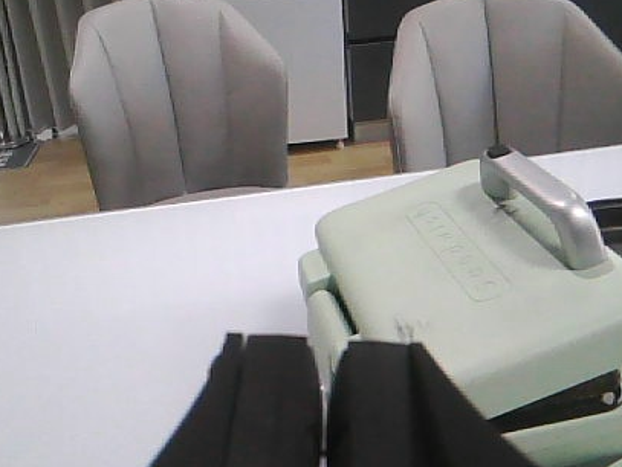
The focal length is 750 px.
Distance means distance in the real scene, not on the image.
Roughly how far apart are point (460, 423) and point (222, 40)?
172.3cm

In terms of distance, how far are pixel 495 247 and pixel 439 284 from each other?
4.9 cm

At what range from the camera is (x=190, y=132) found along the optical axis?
1.78 m

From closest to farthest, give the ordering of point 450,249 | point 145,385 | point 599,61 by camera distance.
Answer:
point 450,249
point 145,385
point 599,61

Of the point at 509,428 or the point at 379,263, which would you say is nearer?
the point at 509,428

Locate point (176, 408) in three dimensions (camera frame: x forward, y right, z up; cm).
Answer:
(56.3, -9.9, -12.9)

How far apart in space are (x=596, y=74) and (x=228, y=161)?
860mm

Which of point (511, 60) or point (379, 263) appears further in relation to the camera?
point (511, 60)

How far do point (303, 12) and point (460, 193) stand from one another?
2.83 meters

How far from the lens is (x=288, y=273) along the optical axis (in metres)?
0.75

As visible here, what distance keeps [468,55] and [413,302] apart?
42.14 inches

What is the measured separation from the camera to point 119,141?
5.433ft

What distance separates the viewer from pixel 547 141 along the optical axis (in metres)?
1.45

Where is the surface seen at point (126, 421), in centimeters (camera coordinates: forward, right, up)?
(55.6, -13.4, -13.7)

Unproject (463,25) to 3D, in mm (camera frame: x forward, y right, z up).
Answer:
(1437, 296, 404)

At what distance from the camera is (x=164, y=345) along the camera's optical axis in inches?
25.40

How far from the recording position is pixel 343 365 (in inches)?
4.26

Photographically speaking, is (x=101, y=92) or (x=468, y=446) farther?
(x=101, y=92)

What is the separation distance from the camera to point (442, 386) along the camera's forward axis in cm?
9.8

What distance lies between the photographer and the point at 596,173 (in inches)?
37.06

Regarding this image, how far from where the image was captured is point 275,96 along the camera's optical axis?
67.24 inches

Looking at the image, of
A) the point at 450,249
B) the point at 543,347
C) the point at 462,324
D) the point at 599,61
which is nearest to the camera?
the point at 543,347

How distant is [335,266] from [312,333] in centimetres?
5.1
